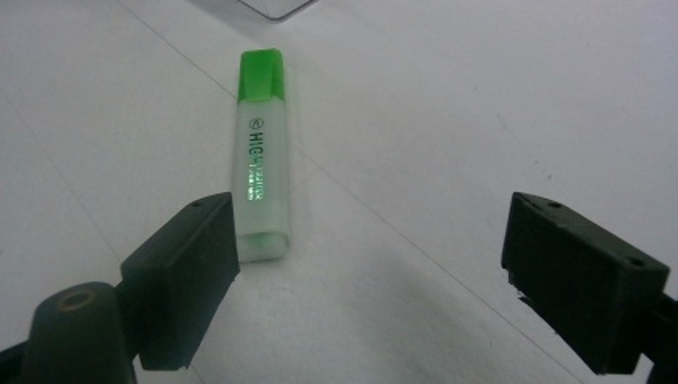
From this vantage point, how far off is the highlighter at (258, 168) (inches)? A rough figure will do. The z-distance from the camera to the highlighter at (258, 168) is 6 in.
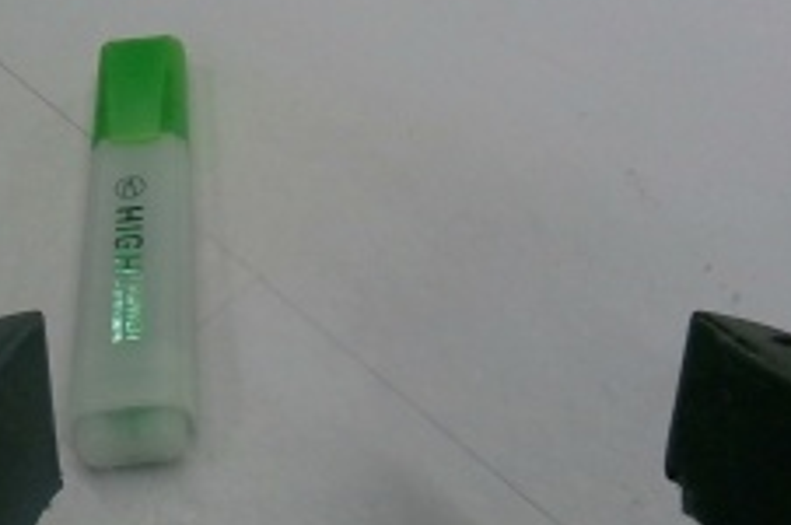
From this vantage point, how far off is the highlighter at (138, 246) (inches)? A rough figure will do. The z-distance from the camera to the highlighter at (138, 246) is 7 in.
